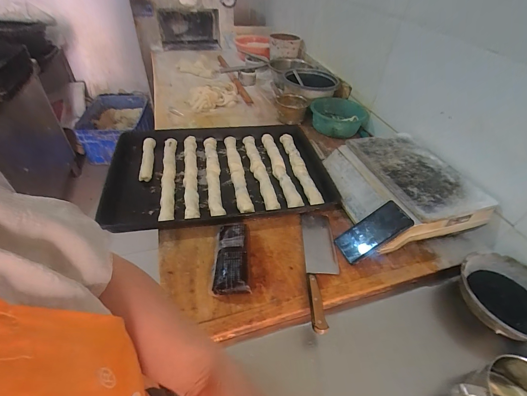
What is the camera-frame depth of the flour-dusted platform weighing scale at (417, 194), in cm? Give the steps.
Edge pixels: (323, 161), (497, 204)
Physical span parallel to the image plane ≈ 48.3 cm
Span in pixels = sqrt((497 - 323)^2 + (204 - 161)^2) = 179 px
Focal length ≈ 270 px
Distance from the camera = focal length * physical span / span in pixels = 270 * 48.3 / 179 = 72.9 cm
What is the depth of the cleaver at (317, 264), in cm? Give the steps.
Edge pixels: (314, 214), (327, 329)
Physical span parallel to the image plane ≈ 25.4 cm
Span in pixels = sqrt((327 - 314)^2 + (329 - 214)^2) = 116 px
Distance from the camera = focal length * physical span / span in pixels = 270 * 25.4 / 116 = 59.1 cm
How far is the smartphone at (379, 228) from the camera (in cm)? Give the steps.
Edge pixels: (342, 254), (403, 211)
Physical span parallel to the image plane ≈ 17.0 cm
Span in pixels = sqrt((403 - 342)^2 + (254 - 211)^2) = 75 px
Distance from the camera = focal length * physical span / span in pixels = 270 * 17.0 / 75 = 61.2 cm
